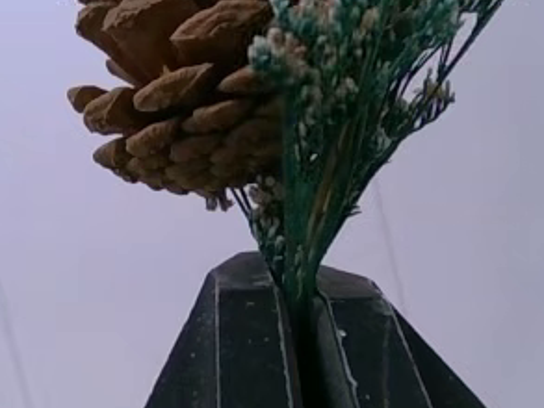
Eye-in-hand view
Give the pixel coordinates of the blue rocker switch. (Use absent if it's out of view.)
absent
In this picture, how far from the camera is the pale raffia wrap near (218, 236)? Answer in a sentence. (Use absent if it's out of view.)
absent
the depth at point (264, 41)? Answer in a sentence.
Point (264, 41) lies at roughly 8.0 cm from the camera.
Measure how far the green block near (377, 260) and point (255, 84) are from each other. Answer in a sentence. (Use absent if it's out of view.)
absent
